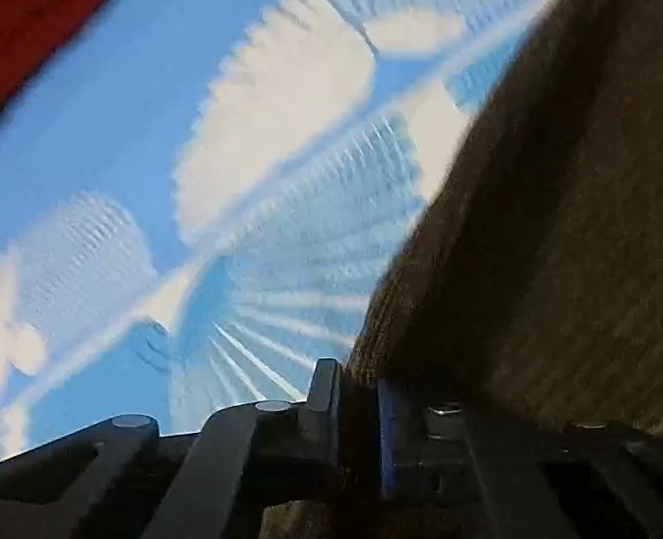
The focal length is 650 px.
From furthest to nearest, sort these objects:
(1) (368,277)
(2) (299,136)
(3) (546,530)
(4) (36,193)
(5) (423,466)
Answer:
(4) (36,193) → (2) (299,136) → (1) (368,277) → (5) (423,466) → (3) (546,530)

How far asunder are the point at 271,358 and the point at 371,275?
49mm

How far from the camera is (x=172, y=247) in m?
0.319

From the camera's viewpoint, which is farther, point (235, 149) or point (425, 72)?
point (235, 149)

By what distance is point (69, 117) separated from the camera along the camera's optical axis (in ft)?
1.689

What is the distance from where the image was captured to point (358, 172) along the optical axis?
26.0 centimetres

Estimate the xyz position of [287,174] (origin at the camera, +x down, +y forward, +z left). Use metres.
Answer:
(-0.042, 0.288, 0.020)

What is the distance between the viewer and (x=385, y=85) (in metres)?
0.276

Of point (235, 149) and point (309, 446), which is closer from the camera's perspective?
point (309, 446)

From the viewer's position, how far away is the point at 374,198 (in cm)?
24.9

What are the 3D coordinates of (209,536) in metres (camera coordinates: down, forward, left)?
(0.028, 0.064, 0.013)

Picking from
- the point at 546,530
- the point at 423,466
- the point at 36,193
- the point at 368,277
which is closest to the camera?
the point at 546,530

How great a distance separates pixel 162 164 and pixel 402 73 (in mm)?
161

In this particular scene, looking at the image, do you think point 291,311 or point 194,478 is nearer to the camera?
point 194,478

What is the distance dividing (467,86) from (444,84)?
0.012 m

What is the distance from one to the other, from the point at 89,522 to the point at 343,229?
0.192 metres

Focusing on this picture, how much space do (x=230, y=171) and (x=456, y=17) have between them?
0.132 metres

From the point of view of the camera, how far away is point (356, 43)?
0.995ft

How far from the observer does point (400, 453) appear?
0.306 feet

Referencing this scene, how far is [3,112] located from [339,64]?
553 millimetres

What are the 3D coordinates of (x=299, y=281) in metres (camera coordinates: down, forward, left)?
(0.005, 0.253, 0.012)

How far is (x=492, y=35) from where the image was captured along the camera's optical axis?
25.0 cm

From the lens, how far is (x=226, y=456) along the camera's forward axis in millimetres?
82
